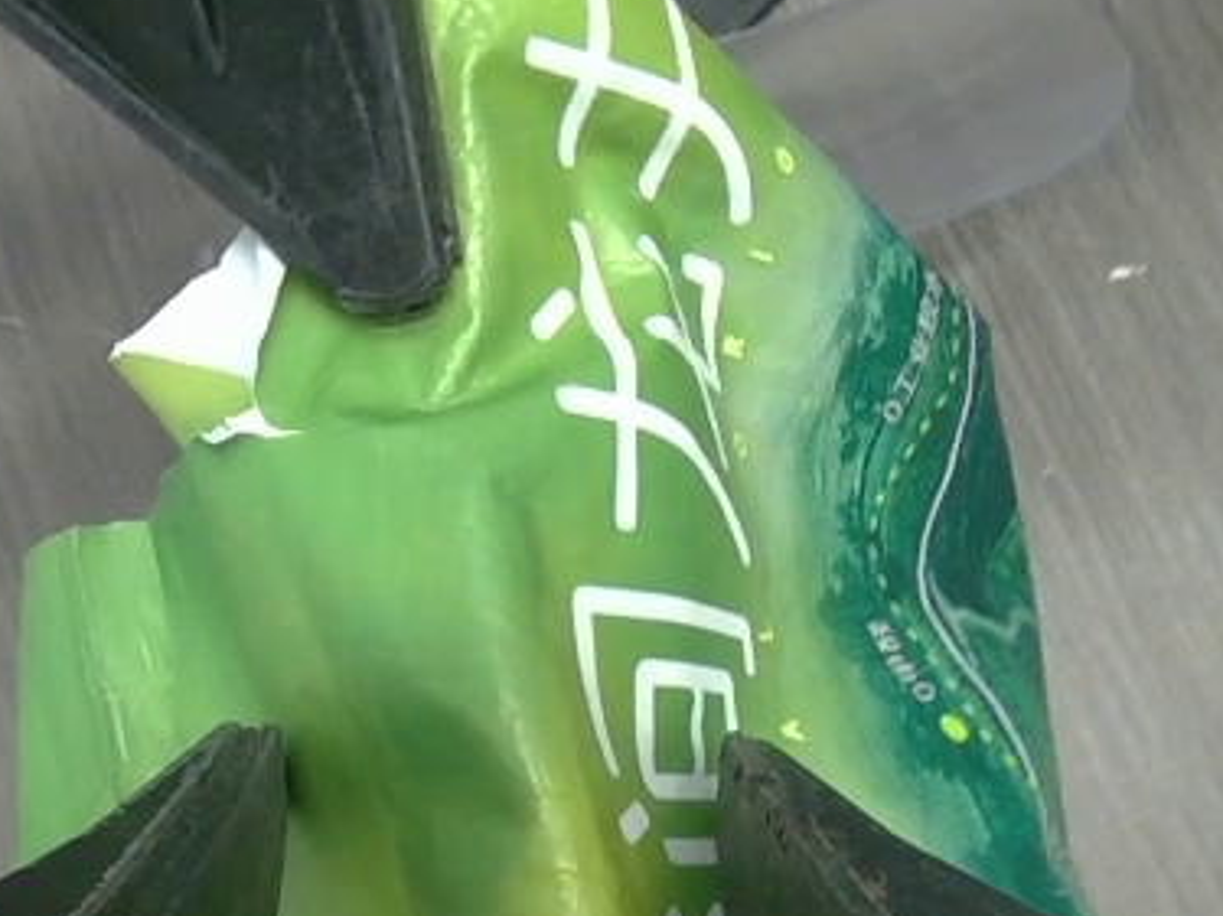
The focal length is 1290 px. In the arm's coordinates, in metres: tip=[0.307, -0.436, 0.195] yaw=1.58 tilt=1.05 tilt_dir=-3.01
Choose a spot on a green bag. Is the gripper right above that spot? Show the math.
Green bag: at (572, 526)
Going straight down, the gripper lands at: (499, 763)
Offset right in the image ~ 0.011 m
Offset up in the image ~ 0.025 m
Image right, in the arm's axes = (cos(yaw), sin(yaw)) = (cos(1.58), sin(1.58)) = (-0.009, 1.000)
Image up, in the arm's axes = (-sin(yaw), cos(yaw)) = (-1.000, -0.009)
Move = offset right * image right + offset up * image up = 0.011 * (-0.009, 1.000) + 0.025 * (-1.000, -0.009) = (-0.025, 0.011) m
Target = tip + move = (0.307, -0.436) + (-0.025, 0.011) = (0.282, -0.425) m
Length of the move = sqrt((-0.025)**2 + 0.011**2) = 0.027 m
Lined up (within 0.02 m)? 0.027 >= 0.02, so no
